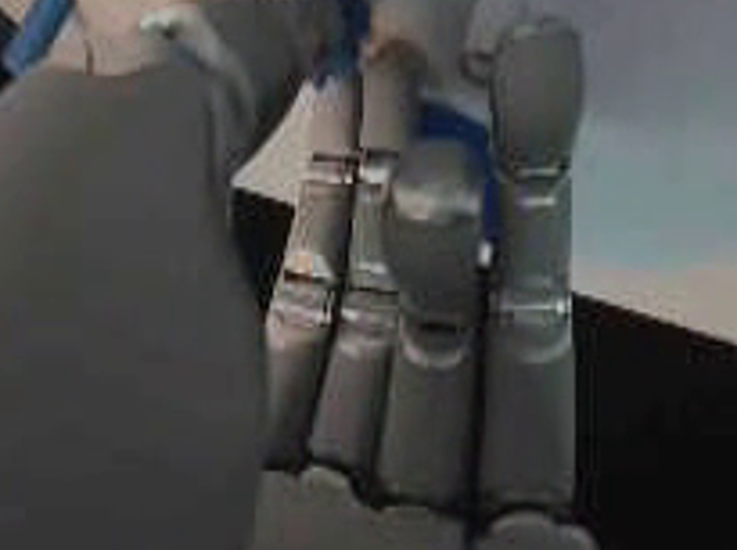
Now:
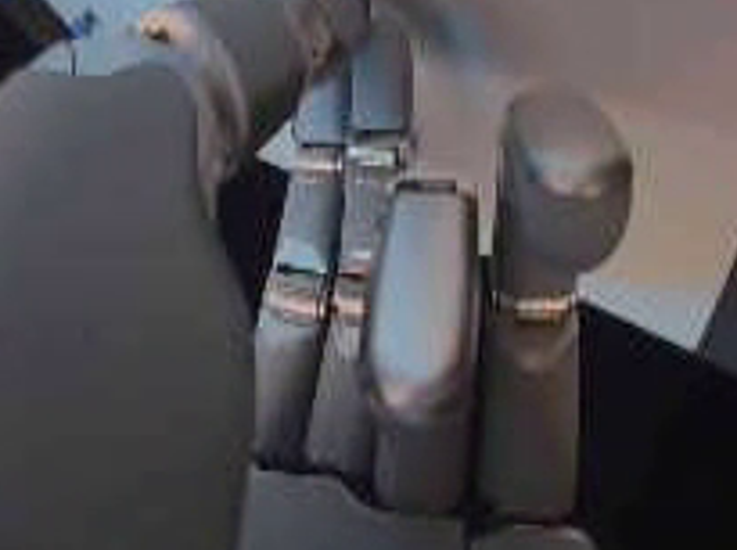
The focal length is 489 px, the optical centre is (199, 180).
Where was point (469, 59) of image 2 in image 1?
[619, 99]
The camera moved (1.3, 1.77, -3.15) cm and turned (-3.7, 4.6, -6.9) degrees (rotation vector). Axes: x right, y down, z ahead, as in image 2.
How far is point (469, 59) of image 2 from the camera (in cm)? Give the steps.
In image 1: (619, 99)
Lens distortion: too large to triangulate
Estimated depth ~ 12.2 cm
